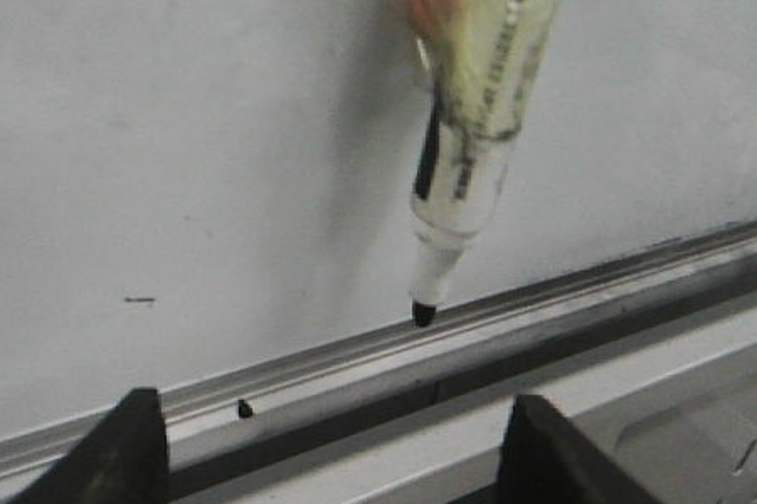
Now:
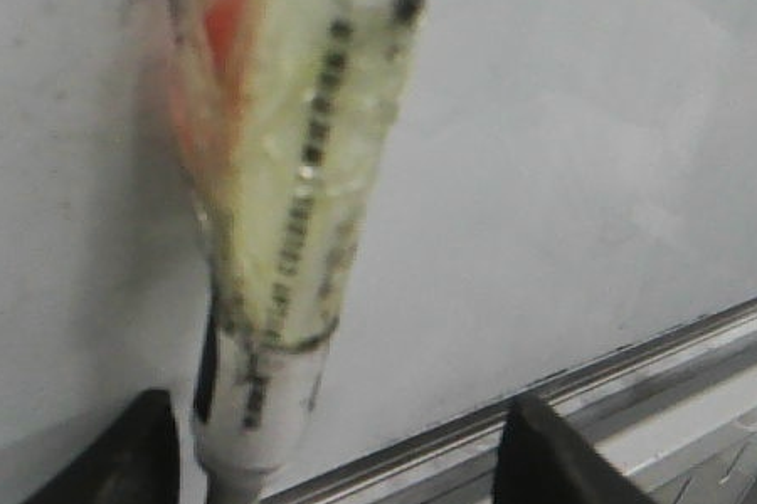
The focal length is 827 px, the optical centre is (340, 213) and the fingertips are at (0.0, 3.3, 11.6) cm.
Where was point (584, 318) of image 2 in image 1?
[698, 190]
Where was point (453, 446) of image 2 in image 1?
[583, 292]
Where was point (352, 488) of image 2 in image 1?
[502, 315]
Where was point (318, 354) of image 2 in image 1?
[509, 145]
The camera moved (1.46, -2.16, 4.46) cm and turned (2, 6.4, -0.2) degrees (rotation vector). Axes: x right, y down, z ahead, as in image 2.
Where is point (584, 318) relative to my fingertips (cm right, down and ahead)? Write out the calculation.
In image 1: (698, 190)
Lens distortion: small
Corrected for the turn = (698, 190) rotated by (-2, -6.4, 0.2) degrees = (593, 220)
Disparity in y = 220 - 318 = -98 px
Pixels from centre = 220 - 213 = 7 px
Depth = (focal length * move down - pixels from centre * move ahead) / disparity = (827 * (-2.16) - 7 * 4.46) / (-98) = (-1786.32 - 31.22) / (-98) = -1817.54 / (-98) = 18.5 cm
Right of the camera = (x - centre x) * depth / focal length = (584 - 340) * 18.5 / 827 = 5.5 cm
Down from the camera = (y - centre y) * depth / focal length = (318 - 213) * 18.5 / 827 = 2.3 cm
Offset = (right, down, depth) - fingertips = (5.5, 2.3, 18.5) - (0.0, 3.3, 11.6) = (5.5, -1.0, 6.9) cm
Between the fingers? no
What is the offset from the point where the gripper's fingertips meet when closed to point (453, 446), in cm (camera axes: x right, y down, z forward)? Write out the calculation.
In image 1: (583, 292)
Lens distortion: small
Corrected for the turn = (583, 292) rotated by (-2, -6.4, 0.2) degrees = (486, 320)
Disparity in y = 320 - 446 = -126 px
Pixels from centre = 320 - 213 = 107 px
Depth = (focal length * move down - pixels from centre * move ahead) / disparity = (827 * (-2.16) - 107 * 4.46) / (-126) = (-1786.32 - 477.22) / (-126) = -2263.54 / (-126) = 18.0 cm
Right of the camera = (x - centre x) * depth / focal length = (453 - 340) * 18.0 / 827 = 2.5 cm
Down from the camera = (y - centre y) * depth / focal length = (446 - 213) * 18.0 / 827 = 5.1 cm
Offset = (right, down, depth) - fingertips = (2.5, 5.1, 18.0) - (0.0, 3.3, 11.6) = (2.5, 1.8, 6.4) cm
Between the fingers? no
